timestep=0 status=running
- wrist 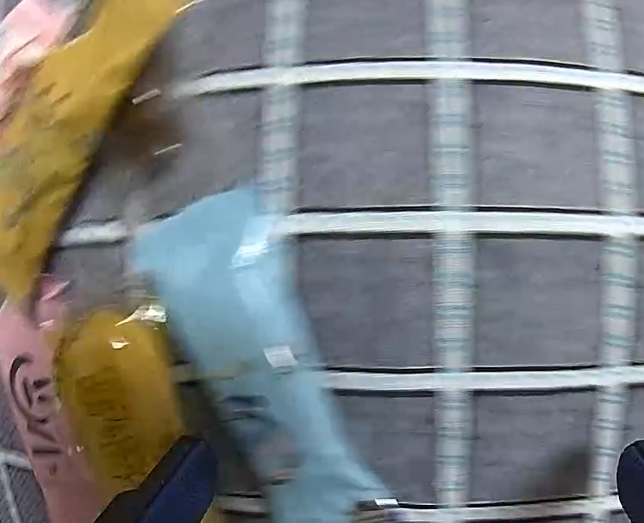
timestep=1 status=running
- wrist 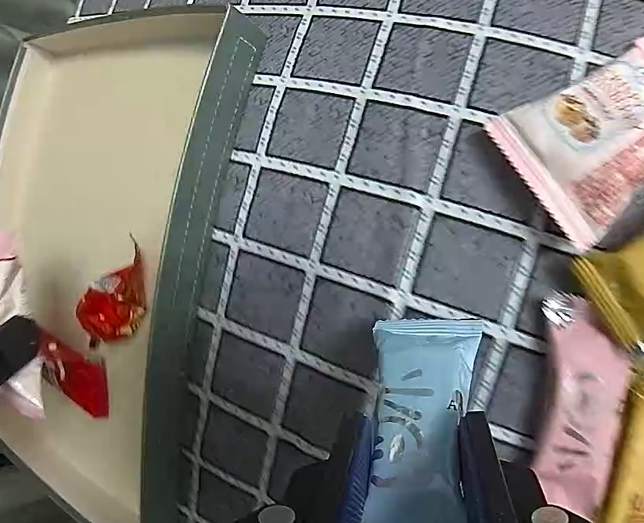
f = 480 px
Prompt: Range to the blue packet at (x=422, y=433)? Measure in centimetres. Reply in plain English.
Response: Its depth is about 10.8 cm.

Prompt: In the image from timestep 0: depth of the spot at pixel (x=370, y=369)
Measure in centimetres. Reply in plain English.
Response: It's about 14.1 cm away.

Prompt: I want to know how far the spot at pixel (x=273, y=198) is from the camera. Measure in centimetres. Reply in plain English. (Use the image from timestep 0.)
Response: Its depth is about 14.5 cm.

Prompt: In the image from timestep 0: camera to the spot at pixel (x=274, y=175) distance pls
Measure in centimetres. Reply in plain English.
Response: The spot at pixel (x=274, y=175) sits about 14.5 cm away.

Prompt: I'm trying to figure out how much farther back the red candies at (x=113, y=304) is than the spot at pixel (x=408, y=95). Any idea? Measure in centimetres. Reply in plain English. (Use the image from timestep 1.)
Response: Around 6.6 cm, I think.

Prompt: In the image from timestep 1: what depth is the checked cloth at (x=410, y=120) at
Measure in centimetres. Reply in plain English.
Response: The depth is 22.7 cm.

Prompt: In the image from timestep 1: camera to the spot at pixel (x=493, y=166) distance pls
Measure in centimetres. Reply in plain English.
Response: Approximately 20.9 cm.

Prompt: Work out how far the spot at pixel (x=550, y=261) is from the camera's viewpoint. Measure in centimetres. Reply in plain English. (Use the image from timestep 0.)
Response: 12.8 cm from the camera.

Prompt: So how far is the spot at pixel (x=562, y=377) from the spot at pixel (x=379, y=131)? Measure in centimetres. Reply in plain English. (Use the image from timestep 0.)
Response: I get 9.3 cm.

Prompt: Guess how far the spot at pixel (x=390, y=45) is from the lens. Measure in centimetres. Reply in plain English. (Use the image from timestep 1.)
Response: Somewhere near 23.3 cm.

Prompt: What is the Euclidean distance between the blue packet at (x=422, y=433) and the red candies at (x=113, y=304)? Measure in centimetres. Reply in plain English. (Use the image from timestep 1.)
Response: Just about 24.7 cm.

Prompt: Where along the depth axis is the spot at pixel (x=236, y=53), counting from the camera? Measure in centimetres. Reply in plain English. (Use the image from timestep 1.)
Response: 24.6 cm.

